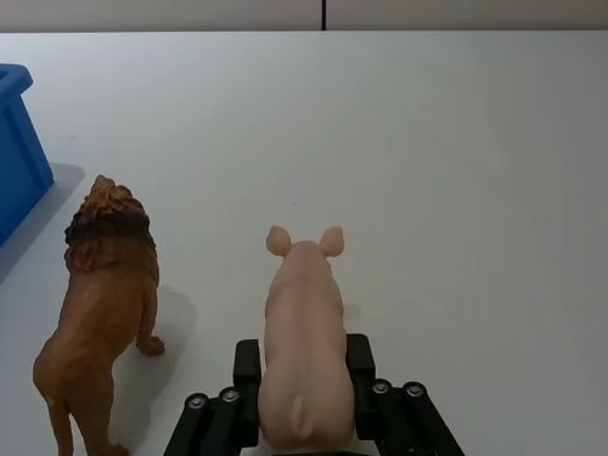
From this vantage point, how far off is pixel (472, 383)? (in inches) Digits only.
7.6
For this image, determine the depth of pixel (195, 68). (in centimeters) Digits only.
42.9
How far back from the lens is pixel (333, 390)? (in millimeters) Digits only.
144
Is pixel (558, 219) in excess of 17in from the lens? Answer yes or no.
No.
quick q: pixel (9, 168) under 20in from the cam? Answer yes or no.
Yes.
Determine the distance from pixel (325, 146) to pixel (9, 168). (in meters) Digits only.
0.193
